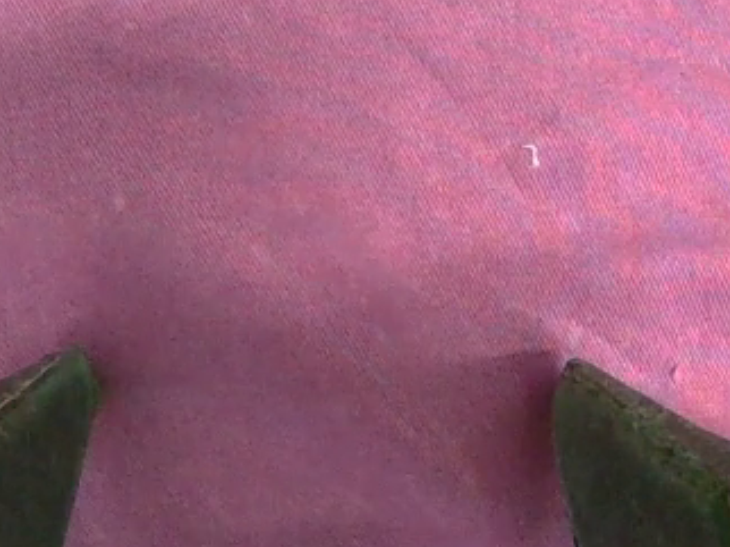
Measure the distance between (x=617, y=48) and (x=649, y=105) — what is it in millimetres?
11

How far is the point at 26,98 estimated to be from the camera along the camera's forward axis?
141mm

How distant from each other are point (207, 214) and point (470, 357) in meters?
0.050

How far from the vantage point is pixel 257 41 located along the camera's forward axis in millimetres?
141

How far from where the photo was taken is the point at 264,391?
151 mm

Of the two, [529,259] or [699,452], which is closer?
[699,452]

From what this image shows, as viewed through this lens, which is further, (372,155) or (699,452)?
(372,155)

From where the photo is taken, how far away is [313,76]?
0.143m

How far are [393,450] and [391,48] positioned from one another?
67 millimetres

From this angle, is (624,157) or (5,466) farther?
(624,157)

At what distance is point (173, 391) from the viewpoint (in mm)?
150

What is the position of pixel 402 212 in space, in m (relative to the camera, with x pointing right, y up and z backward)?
(0.006, 0.010, -0.147)

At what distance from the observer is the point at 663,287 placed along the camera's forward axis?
0.493ft

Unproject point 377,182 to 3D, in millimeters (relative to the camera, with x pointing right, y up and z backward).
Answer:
(2, 15, -146)

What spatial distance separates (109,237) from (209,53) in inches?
1.35

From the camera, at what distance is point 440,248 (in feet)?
0.485

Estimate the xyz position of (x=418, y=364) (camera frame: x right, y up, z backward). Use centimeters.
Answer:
(0.9, -1.5, -15.1)

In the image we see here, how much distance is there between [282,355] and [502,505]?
46 mm

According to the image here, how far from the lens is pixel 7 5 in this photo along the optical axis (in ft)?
0.455

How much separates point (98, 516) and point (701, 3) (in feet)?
0.433

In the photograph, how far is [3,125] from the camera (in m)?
0.142
